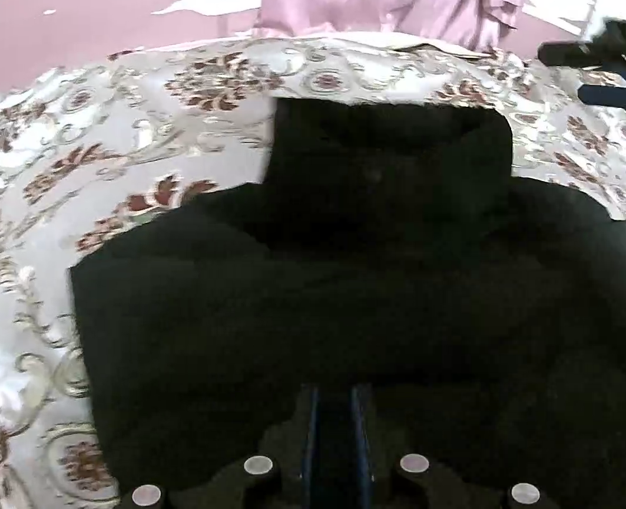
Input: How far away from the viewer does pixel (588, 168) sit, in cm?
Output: 61.0
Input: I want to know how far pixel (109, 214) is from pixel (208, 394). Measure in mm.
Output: 217
